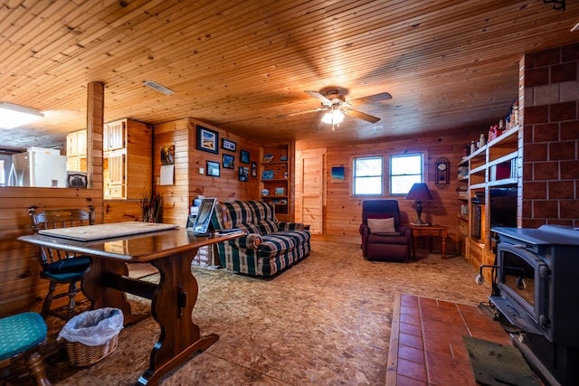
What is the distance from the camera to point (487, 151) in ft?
10.2

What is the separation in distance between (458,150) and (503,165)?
198 cm

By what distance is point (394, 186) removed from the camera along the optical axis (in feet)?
17.4

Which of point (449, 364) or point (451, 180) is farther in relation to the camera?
point (451, 180)

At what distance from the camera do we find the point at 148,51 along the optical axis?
219 centimetres

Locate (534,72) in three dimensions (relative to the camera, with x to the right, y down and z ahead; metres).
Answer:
(2.19, -1.07, 2.11)

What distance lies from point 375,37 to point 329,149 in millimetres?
4032

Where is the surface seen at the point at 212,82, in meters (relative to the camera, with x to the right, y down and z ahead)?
(-0.92, -1.31, 2.81)

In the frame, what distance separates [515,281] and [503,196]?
152 cm

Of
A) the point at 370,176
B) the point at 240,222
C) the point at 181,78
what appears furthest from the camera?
the point at 370,176

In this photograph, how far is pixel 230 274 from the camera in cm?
331

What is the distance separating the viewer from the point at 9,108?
3.48 m

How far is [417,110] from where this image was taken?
11.8ft

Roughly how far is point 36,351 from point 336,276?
2833mm

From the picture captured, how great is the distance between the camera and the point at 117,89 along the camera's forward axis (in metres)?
2.95

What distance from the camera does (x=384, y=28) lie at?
1851 millimetres

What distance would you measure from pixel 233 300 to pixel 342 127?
3.49m

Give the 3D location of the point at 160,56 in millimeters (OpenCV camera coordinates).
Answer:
(-1242, -1316, 2271)

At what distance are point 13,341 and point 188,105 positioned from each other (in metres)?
3.14

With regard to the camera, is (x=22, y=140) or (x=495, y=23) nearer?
(x=495, y=23)

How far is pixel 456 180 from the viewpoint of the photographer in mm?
4777

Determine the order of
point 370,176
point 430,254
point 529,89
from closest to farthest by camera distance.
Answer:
1. point 529,89
2. point 430,254
3. point 370,176

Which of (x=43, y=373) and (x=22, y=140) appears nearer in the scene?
(x=43, y=373)
